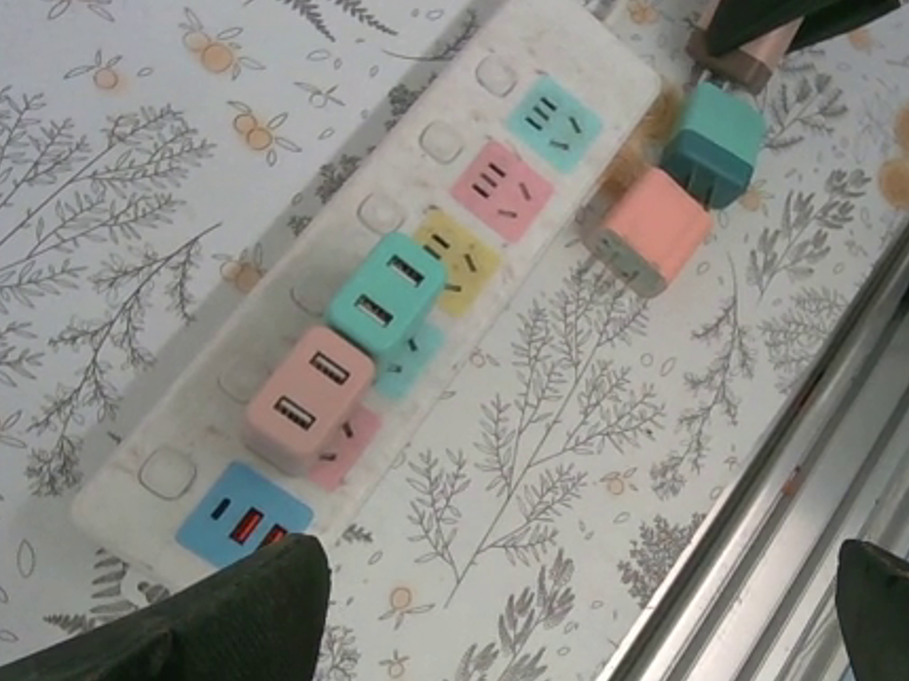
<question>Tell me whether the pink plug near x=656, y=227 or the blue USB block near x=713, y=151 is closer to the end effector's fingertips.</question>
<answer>the pink plug</answer>
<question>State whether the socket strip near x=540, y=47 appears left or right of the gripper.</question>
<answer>left</answer>
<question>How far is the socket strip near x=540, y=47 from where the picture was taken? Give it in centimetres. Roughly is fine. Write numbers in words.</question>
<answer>thirty-six centimetres</answer>
